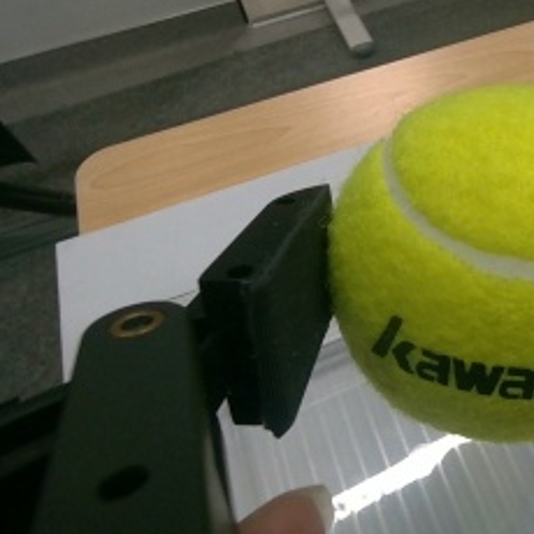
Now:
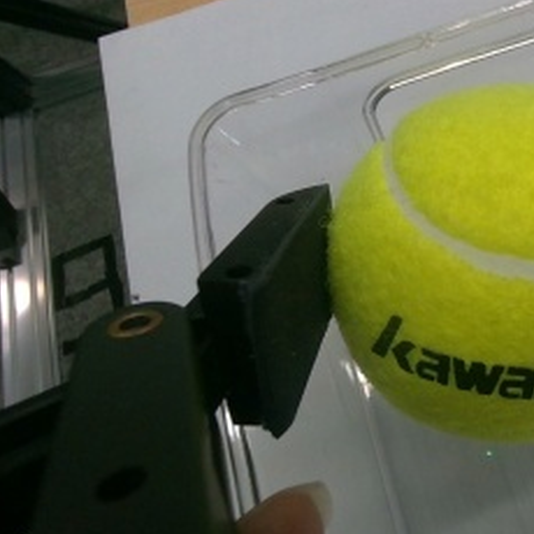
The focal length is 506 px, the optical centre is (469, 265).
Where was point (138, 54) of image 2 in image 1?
[87, 255]
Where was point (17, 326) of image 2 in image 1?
out of view
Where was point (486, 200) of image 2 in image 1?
moved
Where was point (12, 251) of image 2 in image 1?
out of view
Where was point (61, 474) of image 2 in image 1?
on the gripper
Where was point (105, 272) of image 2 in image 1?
hidden
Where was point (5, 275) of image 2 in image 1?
out of view
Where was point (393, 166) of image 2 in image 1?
moved
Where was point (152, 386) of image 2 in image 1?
on the gripper
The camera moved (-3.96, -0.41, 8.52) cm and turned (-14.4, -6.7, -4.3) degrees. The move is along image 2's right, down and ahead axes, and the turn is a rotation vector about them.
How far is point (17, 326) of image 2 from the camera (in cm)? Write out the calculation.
In image 1: out of view, so can't triangulate
Depth by eye ≈ 91.5 cm
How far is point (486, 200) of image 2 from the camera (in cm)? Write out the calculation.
In image 1: it moved, so can't triangulate
Depth by eye ≈ 8.4 cm
